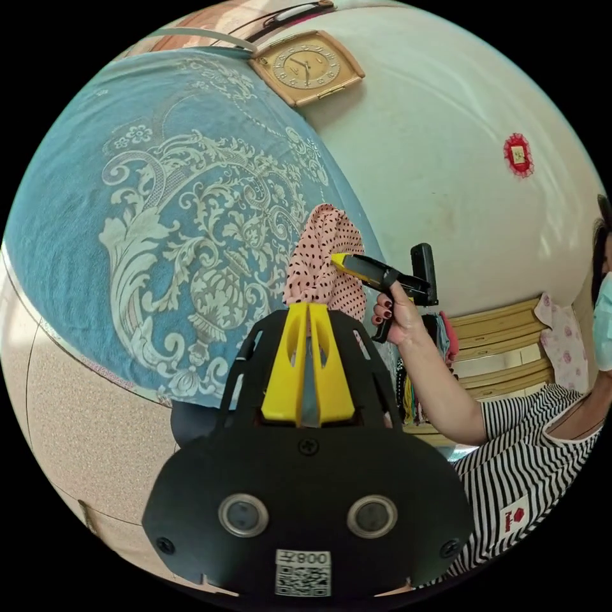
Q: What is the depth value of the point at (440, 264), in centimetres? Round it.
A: about 116 cm
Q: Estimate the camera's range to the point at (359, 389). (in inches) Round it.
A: about 3 in
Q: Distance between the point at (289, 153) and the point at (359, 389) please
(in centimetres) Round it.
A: about 59 cm
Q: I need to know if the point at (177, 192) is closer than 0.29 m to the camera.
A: yes
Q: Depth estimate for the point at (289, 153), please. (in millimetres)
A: about 395 mm
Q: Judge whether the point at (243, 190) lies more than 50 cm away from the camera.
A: no
